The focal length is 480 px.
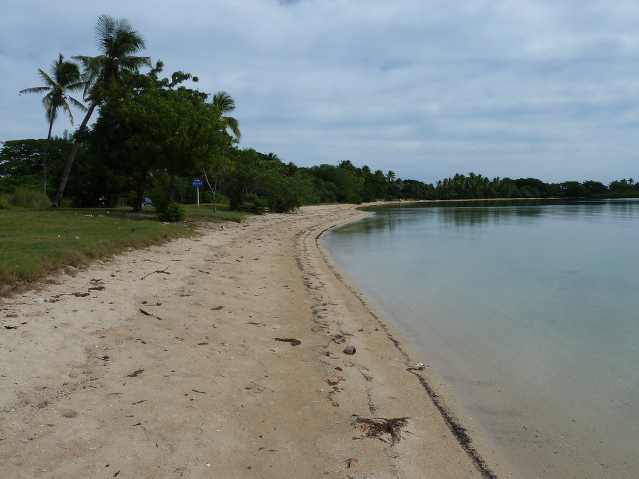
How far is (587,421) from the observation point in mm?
4901

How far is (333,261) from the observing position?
55.9 feet

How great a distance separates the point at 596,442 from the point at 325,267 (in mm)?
10736

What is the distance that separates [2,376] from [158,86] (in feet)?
84.5

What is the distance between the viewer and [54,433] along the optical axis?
3707 millimetres

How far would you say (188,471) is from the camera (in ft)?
11.3

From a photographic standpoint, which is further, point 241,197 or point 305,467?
point 241,197

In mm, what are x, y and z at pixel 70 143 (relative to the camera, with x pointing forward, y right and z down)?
(37797, -19131, -7442)

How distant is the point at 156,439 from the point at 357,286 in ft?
28.6

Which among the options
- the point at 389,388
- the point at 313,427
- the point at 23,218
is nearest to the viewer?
the point at 313,427

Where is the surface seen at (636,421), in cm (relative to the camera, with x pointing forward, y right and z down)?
(495, 332, 191)

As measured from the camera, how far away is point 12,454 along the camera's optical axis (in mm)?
3394

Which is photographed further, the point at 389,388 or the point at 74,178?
the point at 74,178

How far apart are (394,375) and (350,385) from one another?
781 millimetres

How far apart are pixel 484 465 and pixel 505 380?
7.53 feet

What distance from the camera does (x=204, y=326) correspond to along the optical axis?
7.00m

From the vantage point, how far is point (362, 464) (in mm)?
3707

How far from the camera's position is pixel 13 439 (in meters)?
3.56

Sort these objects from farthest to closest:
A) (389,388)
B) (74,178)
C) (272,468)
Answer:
(74,178), (389,388), (272,468)

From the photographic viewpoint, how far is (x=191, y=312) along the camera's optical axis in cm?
758

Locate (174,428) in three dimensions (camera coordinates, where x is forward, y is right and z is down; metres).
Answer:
(3.98, -1.17, 1.52)

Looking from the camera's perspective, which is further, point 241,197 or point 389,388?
point 241,197

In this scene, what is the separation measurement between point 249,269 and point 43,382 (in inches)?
317
